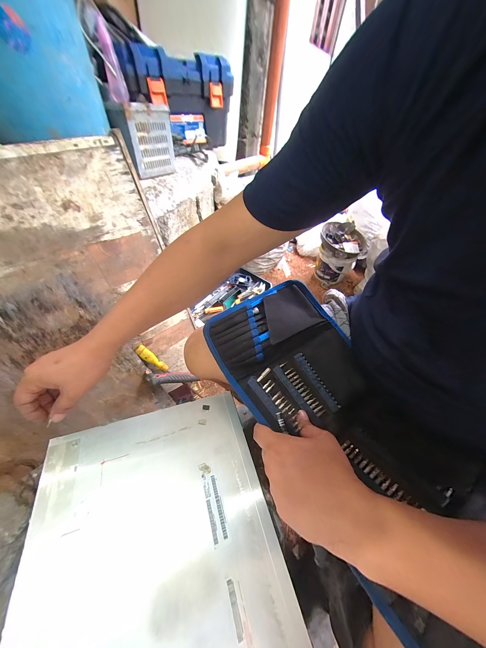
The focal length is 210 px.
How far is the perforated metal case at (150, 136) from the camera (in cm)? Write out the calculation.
Edge pixels: (140, 102), (153, 178)
Physical size ≈ 22.0 cm
Size in pixels = √((153 − 140)² + (178 − 102)²) = 77 px
Distance from the camera = focal length × physical size / size in pixels = 210 × 22.0 / 77 = 60.0 cm
